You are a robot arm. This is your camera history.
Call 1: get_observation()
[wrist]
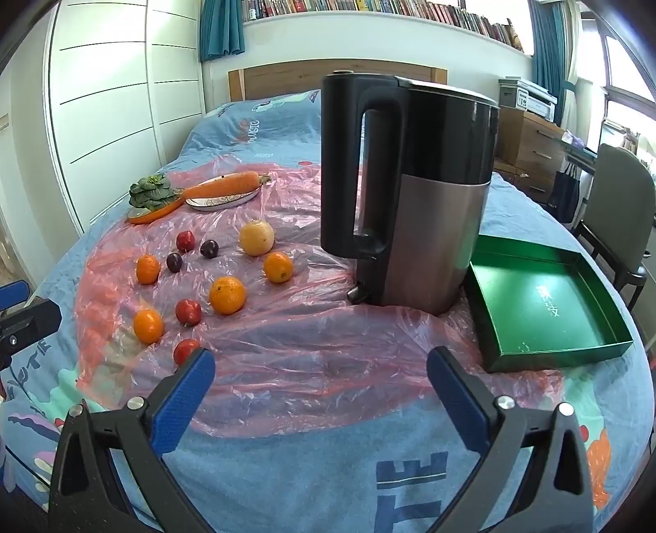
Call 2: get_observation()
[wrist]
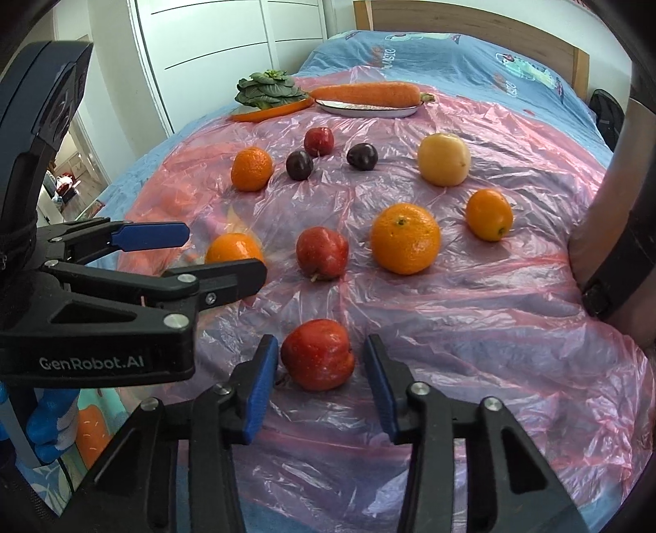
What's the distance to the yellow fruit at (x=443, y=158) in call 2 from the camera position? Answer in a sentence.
That's 176 mm.

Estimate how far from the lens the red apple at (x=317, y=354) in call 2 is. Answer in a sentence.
It's roughly 101 mm from the lens.

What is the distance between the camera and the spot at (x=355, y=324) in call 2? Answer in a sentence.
Its depth is about 124 mm.

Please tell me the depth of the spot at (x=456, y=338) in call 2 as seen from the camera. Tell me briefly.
Roughly 109 mm from the viewpoint.

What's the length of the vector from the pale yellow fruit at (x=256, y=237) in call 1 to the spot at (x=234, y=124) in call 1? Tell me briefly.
Straight line: 1084 mm.

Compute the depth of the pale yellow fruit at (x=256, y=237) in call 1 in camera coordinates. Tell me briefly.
About 341 mm.

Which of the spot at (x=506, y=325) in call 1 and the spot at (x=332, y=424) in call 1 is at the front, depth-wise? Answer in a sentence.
Pretty sure it's the spot at (x=332, y=424) in call 1.

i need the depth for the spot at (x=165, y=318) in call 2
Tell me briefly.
Maybe 61 mm.

